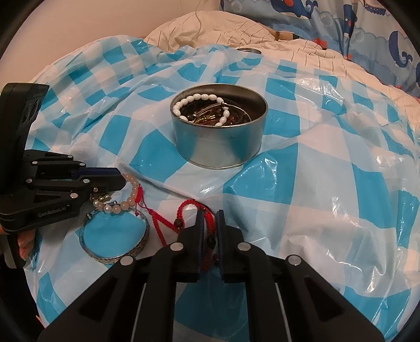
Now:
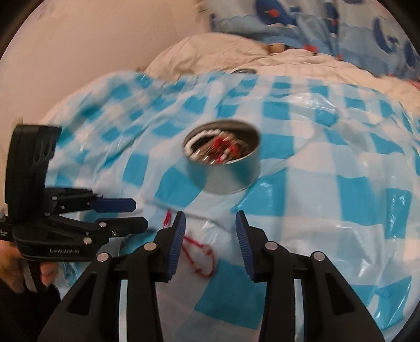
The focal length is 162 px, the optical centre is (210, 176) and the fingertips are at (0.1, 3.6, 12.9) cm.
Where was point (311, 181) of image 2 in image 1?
[325, 166]
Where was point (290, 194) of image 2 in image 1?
[299, 177]
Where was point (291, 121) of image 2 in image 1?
[297, 102]
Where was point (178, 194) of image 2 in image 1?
[158, 163]
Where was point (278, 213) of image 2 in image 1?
[283, 200]
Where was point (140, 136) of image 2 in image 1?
[125, 98]
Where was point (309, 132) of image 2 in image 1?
[316, 116]
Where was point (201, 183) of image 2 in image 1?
[187, 153]
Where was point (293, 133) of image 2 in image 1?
[299, 114]
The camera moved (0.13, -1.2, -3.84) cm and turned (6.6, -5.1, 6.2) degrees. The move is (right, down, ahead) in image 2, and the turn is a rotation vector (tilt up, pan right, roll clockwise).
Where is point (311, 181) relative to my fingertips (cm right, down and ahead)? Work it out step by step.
Same point in image 1: (325, 166)
Lens distortion: too large to triangulate
Depth ≈ 13.9 cm
Right of the camera ≈ 10.1 cm
Down from the camera ≈ 0.5 cm
From the fingertips = (right, down, depth) − fingertips = (10.1, 0.5, 13.9) − (0.1, 3.6, 12.9) = (10.0, -3.1, 1.0) cm
Would closing now pinch that exact spot? no
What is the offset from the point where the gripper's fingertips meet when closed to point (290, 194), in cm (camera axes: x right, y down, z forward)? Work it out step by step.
Same point in image 1: (299, 177)
Lens distortion: noticeable, but triangulation still works here
Without the rotation = (299, 177) rotated by (-6.6, 5.1, -6.2) degrees = (320, 185)
Disparity in x = 320 − 290 = 30 px
Pixels from centre = 320 − 210 = 110 px
Depth = (focal length × move right − pixels from centre × move ahead) / disparity = (162 × 0.13 − 110 × (-3.84)) / 30 = (21.06 − (-422.4)) / 30 = 443.46 / 30 = 14.8 cm
Right of the camera ≈ 8.0 cm
Down from the camera ≈ 1.8 cm
From the fingertips = (right, down, depth) − fingertips = (8.0, 1.8, 14.8) − (0.1, 3.6, 12.9) = (7.9, -1.8, 1.9) cm
Would closing now pinch that exact spot? no
